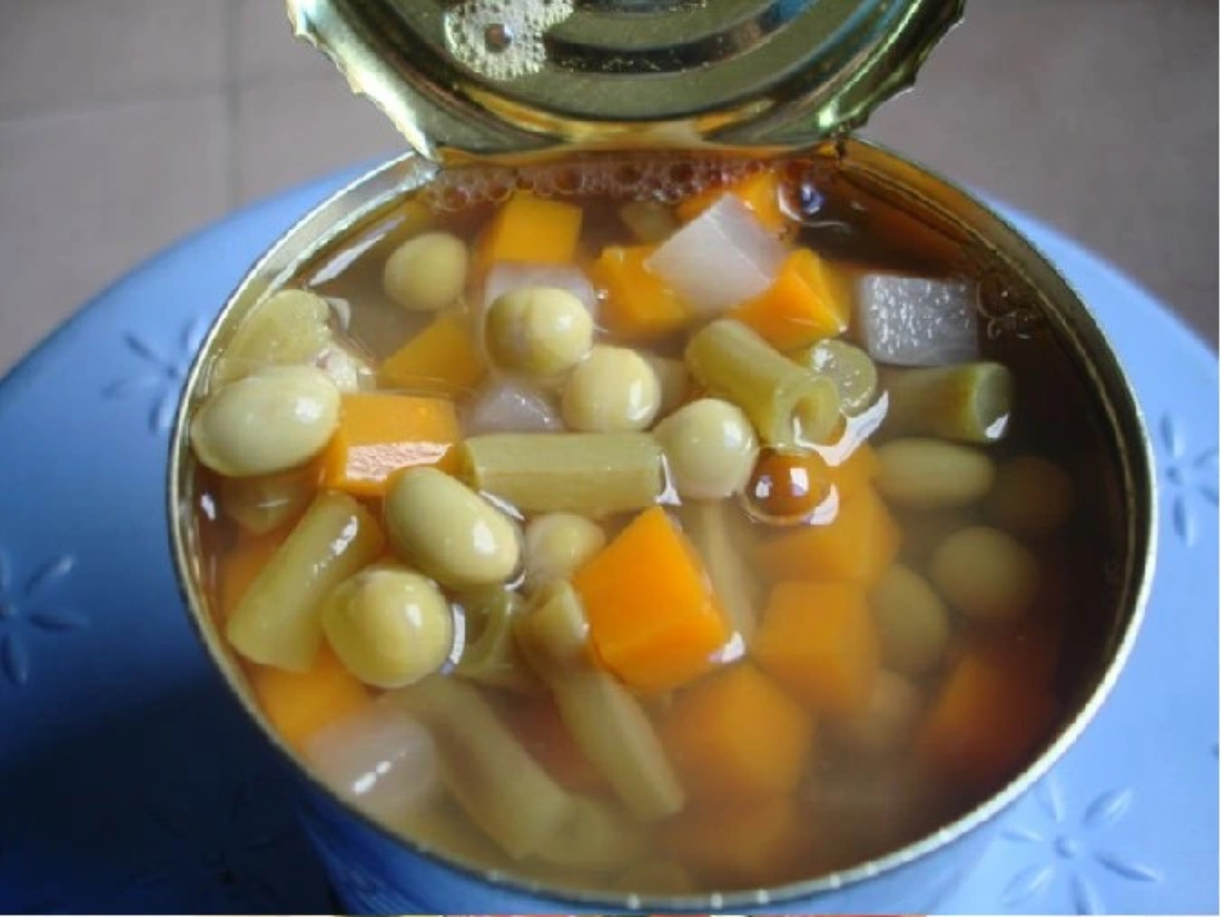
So how far away from us is the cut green bean at pixel <597, 706> in this picture?
Options: 315mm | 168mm
168mm

Can you estimate how wide the round bean at pixel <266, 422> actually is?
7mm.

How long do you think the round bean at pixel <266, 422> is?
12mm.

